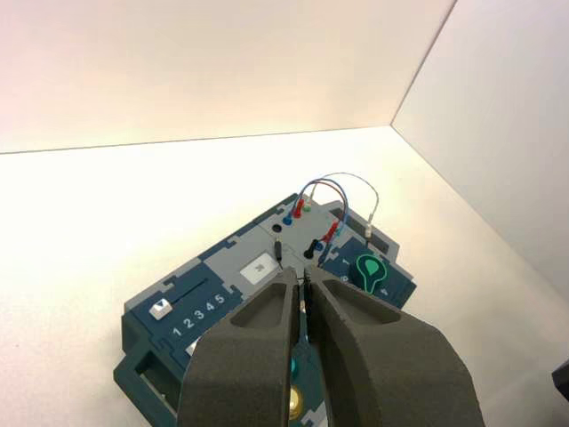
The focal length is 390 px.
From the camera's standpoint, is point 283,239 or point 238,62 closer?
point 283,239

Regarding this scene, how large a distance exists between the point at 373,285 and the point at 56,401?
37.0 centimetres

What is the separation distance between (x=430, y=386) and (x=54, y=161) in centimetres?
67.4

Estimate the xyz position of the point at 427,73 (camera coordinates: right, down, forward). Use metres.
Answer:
(0.325, -0.320, 0.886)

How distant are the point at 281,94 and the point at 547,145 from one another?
1.634 ft

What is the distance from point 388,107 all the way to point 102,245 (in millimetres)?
725

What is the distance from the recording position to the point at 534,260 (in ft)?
2.497

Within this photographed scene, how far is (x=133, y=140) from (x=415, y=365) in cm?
69.0

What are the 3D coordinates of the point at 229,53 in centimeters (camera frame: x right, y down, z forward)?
(-9.1, -26.7, 64.0)

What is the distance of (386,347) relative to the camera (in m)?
0.078

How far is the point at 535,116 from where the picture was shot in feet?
2.342

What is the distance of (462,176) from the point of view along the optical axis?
86.0 centimetres

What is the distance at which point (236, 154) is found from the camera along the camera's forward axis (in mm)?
748

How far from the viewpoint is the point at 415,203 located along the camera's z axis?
80.2cm

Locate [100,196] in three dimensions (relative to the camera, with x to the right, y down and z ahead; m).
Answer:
(-0.284, -0.027, 0.584)

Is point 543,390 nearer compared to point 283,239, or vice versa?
point 283,239

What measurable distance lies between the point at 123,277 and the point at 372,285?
0.320 m

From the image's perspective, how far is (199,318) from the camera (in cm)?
40.0

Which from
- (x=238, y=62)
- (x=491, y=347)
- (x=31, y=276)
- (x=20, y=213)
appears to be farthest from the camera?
(x=238, y=62)

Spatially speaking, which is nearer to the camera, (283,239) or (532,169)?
(283,239)

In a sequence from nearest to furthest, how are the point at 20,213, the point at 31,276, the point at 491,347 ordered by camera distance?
the point at 31,276, the point at 20,213, the point at 491,347

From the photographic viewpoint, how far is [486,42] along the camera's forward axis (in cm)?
75.9

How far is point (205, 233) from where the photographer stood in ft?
1.942
